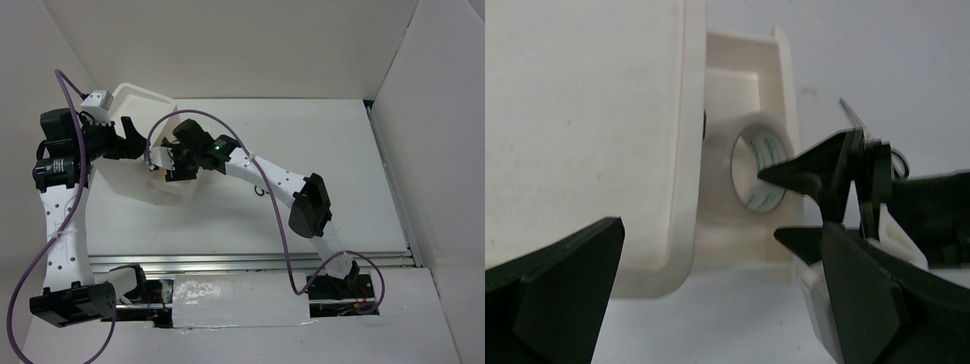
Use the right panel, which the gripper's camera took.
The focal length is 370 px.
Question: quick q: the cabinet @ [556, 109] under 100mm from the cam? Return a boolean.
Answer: False

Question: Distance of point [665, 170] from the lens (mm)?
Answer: Approx. 239mm.

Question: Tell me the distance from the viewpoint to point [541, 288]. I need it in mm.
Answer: Approx. 90mm.

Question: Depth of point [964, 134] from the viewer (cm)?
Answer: Approx. 61.6cm.

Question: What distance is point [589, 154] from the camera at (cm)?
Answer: Approx. 23.2cm.

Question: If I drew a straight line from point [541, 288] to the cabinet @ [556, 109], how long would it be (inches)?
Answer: Approx. 6.8in.

